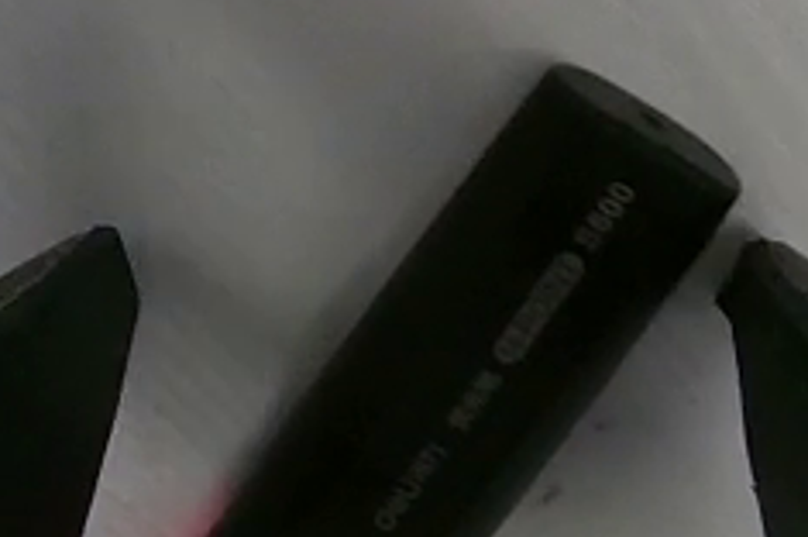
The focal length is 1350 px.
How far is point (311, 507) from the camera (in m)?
0.147
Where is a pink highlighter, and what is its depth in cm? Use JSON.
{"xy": [472, 363], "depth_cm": 14.0}
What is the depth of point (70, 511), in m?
0.133
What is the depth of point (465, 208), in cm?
13.8
